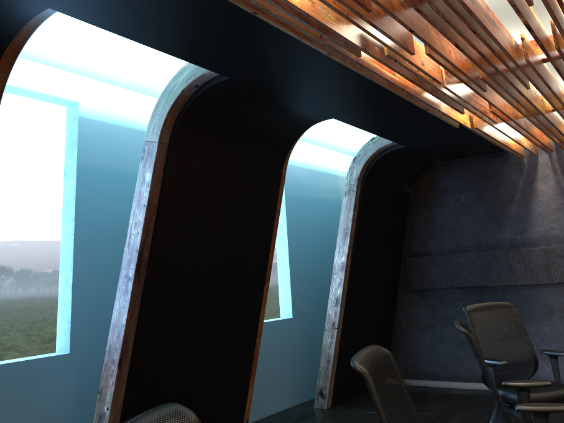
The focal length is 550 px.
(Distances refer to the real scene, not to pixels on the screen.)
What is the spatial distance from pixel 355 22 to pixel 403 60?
2.78 ft

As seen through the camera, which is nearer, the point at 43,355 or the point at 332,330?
the point at 43,355

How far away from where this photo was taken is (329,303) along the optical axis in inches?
279

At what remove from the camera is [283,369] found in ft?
23.7

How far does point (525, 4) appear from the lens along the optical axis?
314 cm

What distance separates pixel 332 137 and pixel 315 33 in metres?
5.04

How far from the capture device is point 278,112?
4.90 m

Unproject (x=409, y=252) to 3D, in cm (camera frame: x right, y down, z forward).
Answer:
(188, 59, 824)

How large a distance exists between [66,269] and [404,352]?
5.14 meters

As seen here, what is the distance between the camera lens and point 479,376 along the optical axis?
761 centimetres

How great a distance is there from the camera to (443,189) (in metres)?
7.98

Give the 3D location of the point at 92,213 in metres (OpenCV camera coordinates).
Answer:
(-1.75, 0.02, 5.11)

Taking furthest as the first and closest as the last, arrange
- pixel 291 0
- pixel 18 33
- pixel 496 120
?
pixel 496 120 > pixel 18 33 > pixel 291 0

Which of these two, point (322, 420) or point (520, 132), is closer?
point (520, 132)

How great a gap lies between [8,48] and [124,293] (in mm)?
2053

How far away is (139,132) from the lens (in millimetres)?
5658

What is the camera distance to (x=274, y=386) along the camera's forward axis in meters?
7.02

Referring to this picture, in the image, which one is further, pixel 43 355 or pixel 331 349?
pixel 331 349

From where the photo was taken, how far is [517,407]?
3.10m

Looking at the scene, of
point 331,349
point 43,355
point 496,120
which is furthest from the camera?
point 331,349

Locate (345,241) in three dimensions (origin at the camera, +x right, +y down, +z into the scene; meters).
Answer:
(0.80, 0.37, 7.00)

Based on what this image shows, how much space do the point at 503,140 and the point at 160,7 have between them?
4779 mm

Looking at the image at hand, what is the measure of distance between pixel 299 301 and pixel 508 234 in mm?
2954
